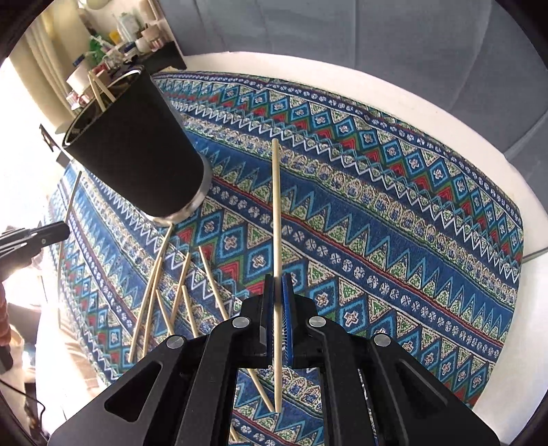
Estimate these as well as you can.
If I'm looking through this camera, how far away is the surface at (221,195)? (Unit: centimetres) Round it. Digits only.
25
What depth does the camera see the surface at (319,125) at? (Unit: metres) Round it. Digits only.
0.27
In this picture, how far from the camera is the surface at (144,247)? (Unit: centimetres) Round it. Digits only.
24
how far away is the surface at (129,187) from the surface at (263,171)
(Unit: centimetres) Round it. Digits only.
16
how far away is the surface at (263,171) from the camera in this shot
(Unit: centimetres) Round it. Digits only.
25
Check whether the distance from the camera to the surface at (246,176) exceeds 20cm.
Yes.
